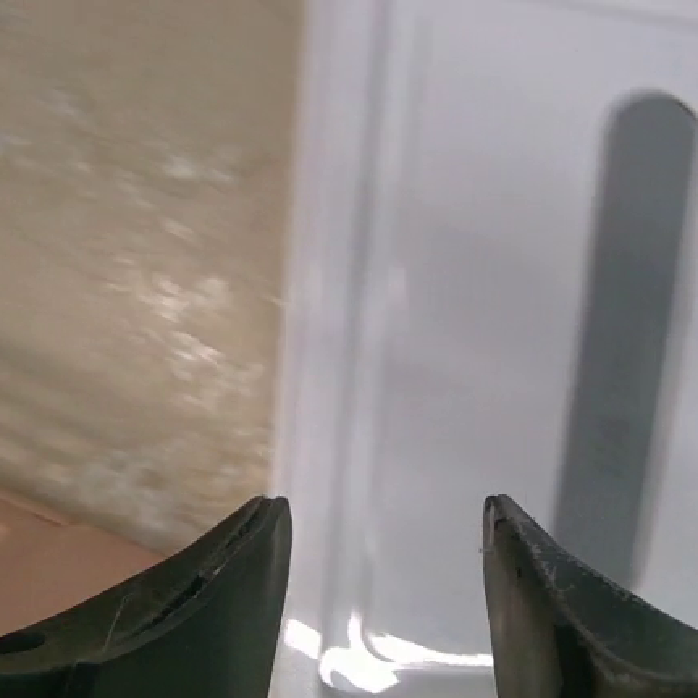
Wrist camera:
Is the white lid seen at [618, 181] still farther away than 4 cm along the line the tool tip is pointing? Yes
Tell me whether the white lid is left or right of the end effector. Right
